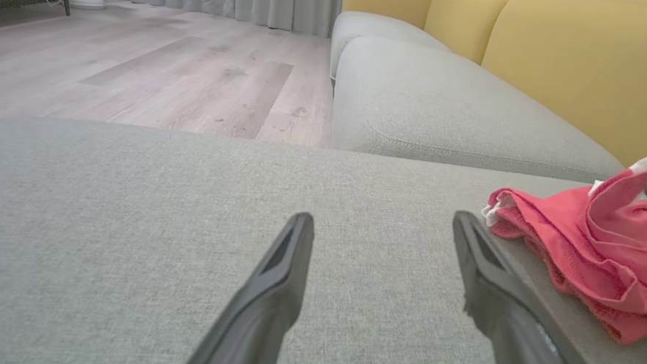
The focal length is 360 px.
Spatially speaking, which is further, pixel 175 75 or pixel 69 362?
pixel 175 75

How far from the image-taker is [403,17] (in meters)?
2.62

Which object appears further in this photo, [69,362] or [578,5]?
[578,5]

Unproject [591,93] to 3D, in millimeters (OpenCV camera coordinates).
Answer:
(678, -229, 813)

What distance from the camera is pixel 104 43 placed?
2094mm

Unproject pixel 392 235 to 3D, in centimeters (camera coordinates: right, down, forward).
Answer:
(5.1, 4.0, 25.8)

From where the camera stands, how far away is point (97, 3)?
113.92 inches

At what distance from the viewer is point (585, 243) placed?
7.83 inches

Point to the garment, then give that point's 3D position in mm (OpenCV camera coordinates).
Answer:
(629, 260), at (178, 46, 179)

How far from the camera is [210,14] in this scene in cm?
356.5

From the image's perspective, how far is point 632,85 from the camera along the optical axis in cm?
69.2

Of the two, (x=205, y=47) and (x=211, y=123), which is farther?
(x=205, y=47)

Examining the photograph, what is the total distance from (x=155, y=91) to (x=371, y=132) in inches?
49.34

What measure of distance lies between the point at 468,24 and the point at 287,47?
148.6 centimetres

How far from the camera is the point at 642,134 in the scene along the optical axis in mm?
645

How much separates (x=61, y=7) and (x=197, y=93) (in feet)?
6.36

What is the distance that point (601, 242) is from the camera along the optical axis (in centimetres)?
19.4

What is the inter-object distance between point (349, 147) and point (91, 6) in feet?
10.21
